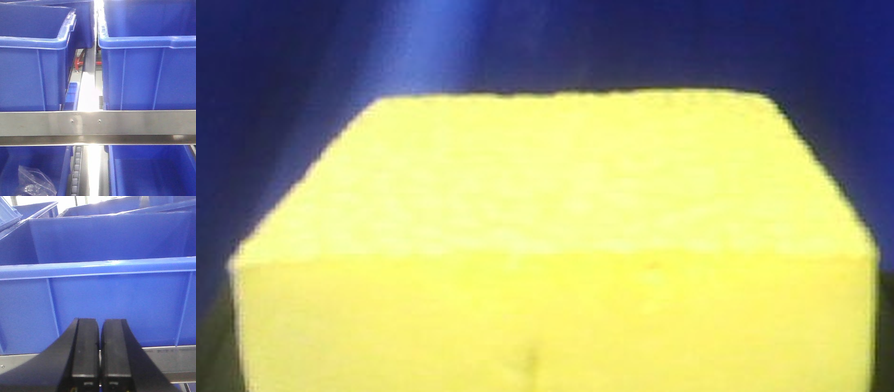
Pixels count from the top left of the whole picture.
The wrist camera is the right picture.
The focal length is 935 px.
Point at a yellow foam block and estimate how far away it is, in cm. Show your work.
Position in the image: (562, 305)
Endpoints: (236, 330), (874, 330)
Size in pixels = 874 - 236 = 638 px
True size ≈ 5.4 cm
Depth = focal length × true size / size in pixels = 935 × 5.4 / 638 = 7.9 cm
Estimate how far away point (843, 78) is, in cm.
45.7
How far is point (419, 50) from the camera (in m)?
0.562
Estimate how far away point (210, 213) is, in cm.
46.2
